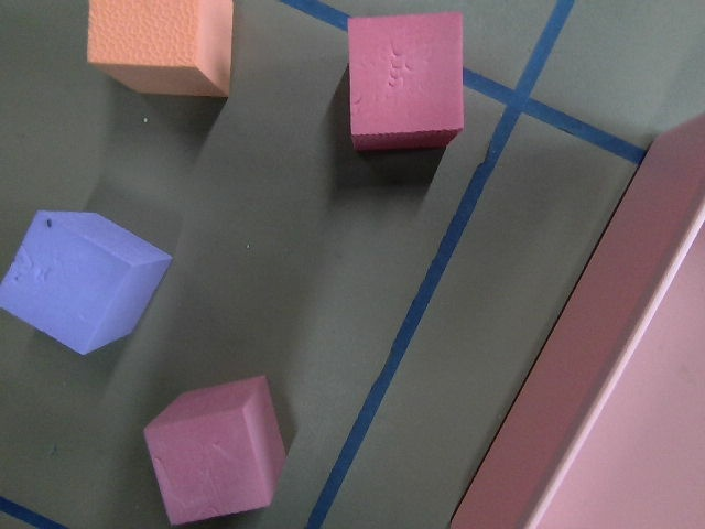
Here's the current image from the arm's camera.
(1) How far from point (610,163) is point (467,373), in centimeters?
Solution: around 16.2 centimeters
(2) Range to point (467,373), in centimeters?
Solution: around 33.5 centimeters
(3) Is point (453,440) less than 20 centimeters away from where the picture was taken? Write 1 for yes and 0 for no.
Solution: 0
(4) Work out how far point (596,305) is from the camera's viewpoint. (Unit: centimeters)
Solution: around 28.5 centimeters
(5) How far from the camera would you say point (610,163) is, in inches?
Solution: around 12.7 inches
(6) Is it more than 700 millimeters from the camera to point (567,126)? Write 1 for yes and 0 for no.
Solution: 0
